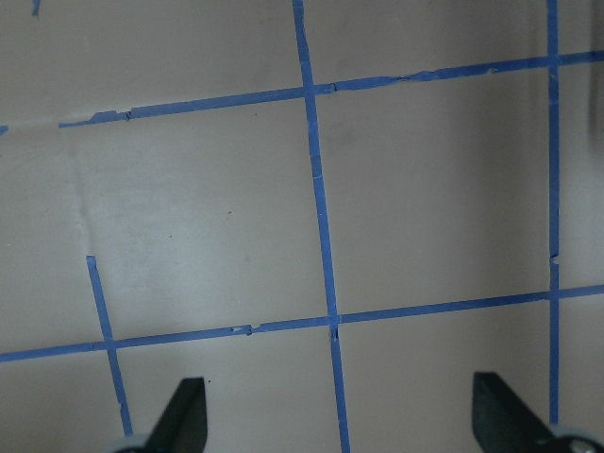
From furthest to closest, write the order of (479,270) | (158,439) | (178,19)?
1. (479,270)
2. (178,19)
3. (158,439)

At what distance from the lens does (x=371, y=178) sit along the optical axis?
442 mm

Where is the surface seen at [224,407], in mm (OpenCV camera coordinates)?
(-94, 207, 491)

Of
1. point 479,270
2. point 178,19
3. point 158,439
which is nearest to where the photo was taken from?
point 158,439

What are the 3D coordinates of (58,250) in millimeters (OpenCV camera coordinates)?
(-259, 28, 454)

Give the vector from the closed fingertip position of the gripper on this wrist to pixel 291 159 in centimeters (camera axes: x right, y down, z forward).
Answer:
(-2.7, -12.4, 27.9)

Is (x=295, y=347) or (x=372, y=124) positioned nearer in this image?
(x=372, y=124)

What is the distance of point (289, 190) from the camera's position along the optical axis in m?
0.444

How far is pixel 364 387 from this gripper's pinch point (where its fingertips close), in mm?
355

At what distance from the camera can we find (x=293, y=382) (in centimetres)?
48.6

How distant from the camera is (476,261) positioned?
0.460 metres

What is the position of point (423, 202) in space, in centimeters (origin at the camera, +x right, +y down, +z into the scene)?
(11.9, -2.2, 44.7)

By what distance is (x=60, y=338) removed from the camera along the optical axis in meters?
0.474

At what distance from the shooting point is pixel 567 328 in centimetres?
47.5

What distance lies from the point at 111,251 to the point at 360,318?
0.271 m

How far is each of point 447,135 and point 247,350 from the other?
30.9 cm

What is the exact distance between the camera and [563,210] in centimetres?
45.0

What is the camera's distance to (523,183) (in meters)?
0.444

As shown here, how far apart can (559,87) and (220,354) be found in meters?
0.443

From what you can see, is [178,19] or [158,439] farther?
[178,19]

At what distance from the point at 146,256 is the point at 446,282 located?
12.51 inches

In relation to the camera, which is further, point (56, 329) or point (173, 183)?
point (56, 329)

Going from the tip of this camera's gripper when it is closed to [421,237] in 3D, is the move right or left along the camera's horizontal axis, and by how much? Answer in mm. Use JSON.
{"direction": "right", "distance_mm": 108}

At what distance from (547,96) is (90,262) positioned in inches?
19.43

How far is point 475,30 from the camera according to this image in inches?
16.34

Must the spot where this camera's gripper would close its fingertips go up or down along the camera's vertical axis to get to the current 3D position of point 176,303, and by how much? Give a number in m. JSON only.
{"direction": "down", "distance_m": 0.025}

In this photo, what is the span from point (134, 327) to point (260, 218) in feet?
0.601
